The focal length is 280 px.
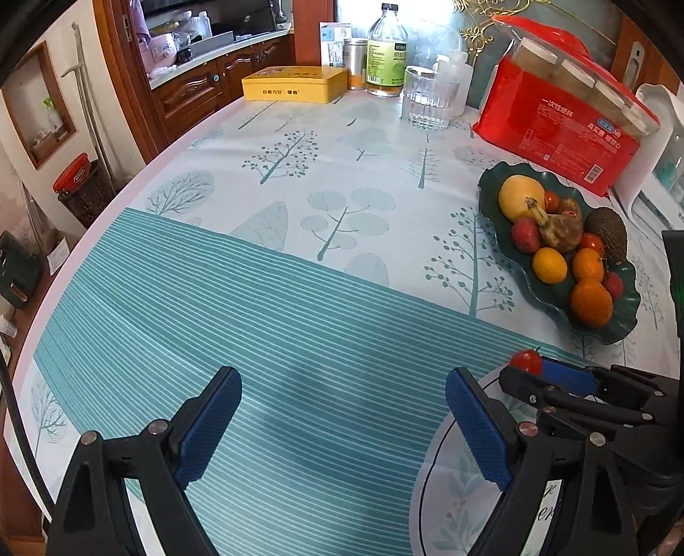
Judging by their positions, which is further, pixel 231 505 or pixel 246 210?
pixel 246 210

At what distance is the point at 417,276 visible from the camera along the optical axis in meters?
0.213

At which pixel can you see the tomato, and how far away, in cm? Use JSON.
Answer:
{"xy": [525, 361], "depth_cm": 15.2}

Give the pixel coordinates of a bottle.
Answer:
[387,52]

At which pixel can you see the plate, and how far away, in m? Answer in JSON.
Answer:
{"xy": [490, 188], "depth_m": 0.249}

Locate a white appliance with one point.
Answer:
[670, 169]

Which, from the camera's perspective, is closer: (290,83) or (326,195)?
(326,195)

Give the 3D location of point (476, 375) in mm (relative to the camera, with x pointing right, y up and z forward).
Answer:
(95, -67, 169)

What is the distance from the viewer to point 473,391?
0.089 metres

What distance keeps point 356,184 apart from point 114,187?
4.478 ft

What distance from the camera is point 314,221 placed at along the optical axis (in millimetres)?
243

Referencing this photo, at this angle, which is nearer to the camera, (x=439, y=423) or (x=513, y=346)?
(x=439, y=423)

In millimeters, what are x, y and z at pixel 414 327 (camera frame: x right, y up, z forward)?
(51, -34, 189)

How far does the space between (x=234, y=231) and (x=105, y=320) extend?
15.3 cm

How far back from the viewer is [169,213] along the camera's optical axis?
0.256 m

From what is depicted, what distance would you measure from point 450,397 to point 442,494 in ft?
0.282

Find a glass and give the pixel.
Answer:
(427, 97)

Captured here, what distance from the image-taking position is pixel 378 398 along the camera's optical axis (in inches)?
6.36

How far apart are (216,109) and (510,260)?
5.141ft

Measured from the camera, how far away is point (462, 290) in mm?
207

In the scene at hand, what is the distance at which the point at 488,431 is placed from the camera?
71 millimetres

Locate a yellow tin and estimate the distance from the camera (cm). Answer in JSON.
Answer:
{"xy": [294, 82], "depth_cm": 38.7}

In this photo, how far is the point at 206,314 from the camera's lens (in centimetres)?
19.2
